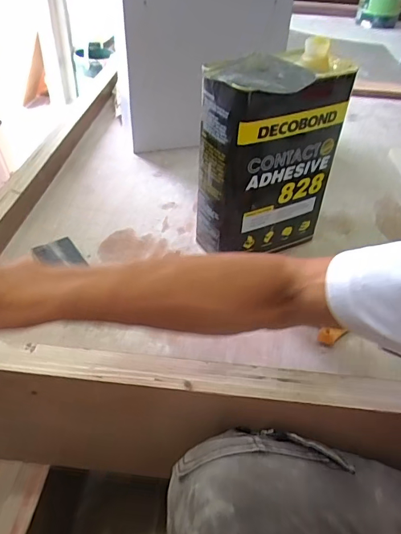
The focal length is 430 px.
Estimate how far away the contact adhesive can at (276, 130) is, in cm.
54.2
